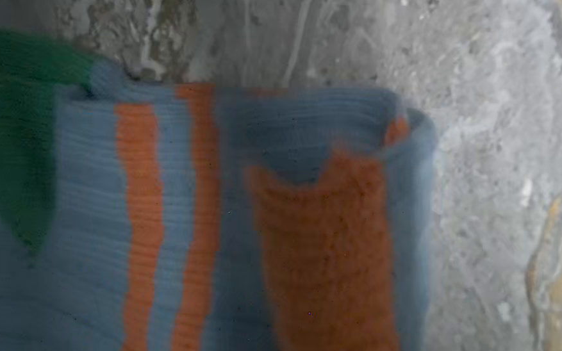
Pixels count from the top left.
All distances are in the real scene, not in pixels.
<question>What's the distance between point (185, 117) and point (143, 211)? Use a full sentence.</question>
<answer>distance from point (185, 117) to point (143, 211) is roughly 0.028 metres</answer>
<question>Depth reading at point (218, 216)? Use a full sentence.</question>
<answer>The depth of point (218, 216) is 0.118 metres.</answer>
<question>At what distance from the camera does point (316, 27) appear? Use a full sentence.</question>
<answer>From where the picture was taken, point (316, 27) is about 0.105 metres away.</answer>
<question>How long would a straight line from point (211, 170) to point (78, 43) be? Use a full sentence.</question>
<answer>The segment joining point (211, 170) and point (78, 43) has a length of 0.060 metres.</answer>
